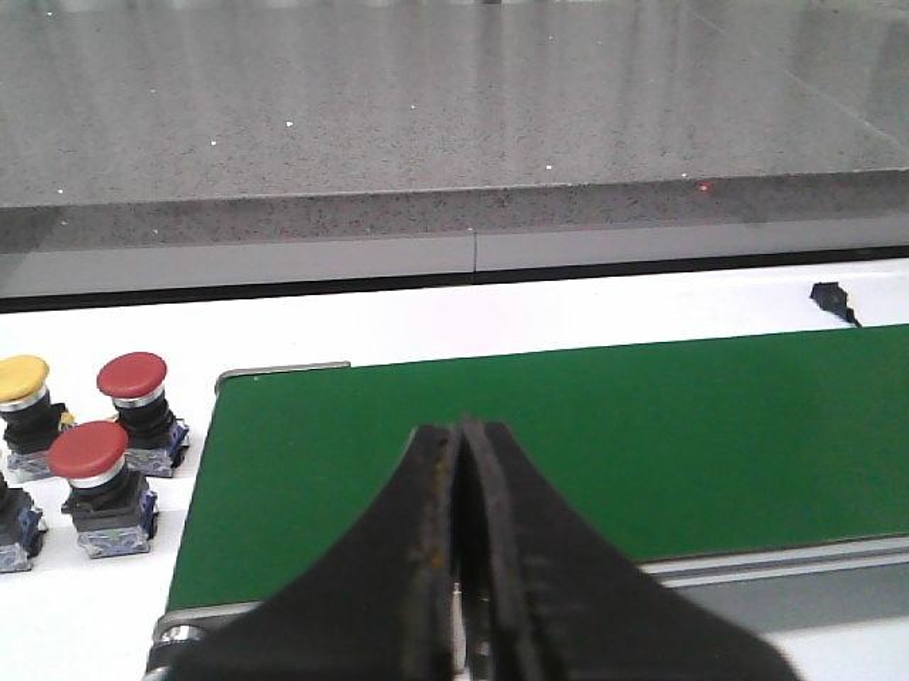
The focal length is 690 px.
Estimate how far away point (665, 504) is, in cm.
33.7
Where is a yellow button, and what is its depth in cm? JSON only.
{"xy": [23, 372], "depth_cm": 41.0}
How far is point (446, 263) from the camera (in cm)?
61.1
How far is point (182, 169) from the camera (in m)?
0.59
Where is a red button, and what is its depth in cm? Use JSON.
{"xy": [134, 375], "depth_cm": 40.8}
